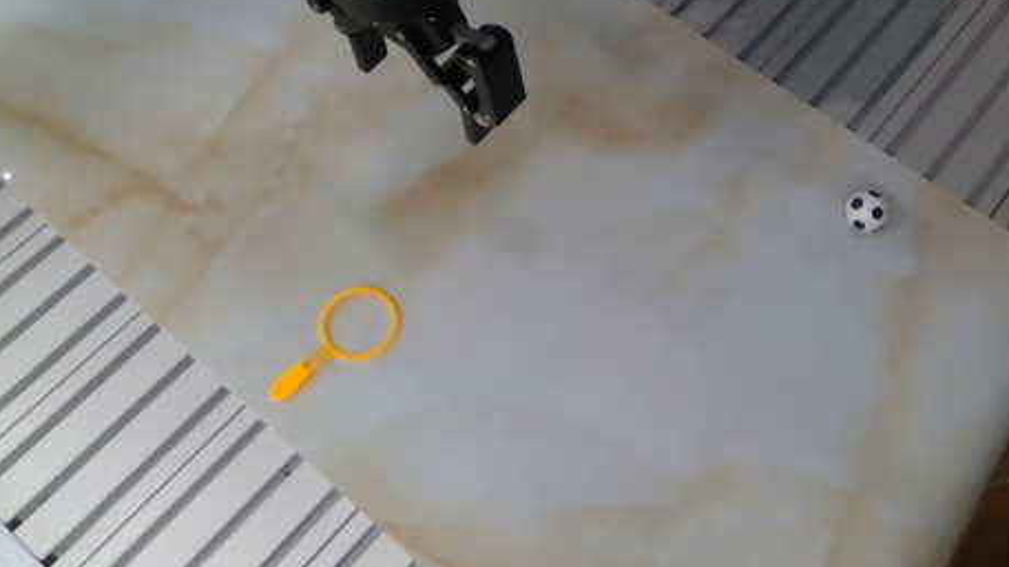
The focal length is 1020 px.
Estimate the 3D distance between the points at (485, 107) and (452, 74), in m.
0.028
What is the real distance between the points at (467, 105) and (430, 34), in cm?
5.1
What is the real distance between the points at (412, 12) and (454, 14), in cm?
3.2
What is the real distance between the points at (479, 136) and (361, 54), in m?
0.094
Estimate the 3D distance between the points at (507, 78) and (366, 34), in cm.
12.2
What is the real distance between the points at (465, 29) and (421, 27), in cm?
2.6
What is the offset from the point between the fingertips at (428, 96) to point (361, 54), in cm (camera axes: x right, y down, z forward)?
-4.1, -2.6, -0.5
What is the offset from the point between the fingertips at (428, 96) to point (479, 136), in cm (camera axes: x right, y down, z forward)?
3.5, 2.6, -2.4
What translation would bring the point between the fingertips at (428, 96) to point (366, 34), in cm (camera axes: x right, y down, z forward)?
-3.6, -3.7, -1.3
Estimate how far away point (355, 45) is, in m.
0.633
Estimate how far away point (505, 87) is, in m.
0.584
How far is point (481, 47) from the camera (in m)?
0.537
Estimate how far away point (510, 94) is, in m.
0.581
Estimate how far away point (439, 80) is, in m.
0.575
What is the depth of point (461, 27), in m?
0.548
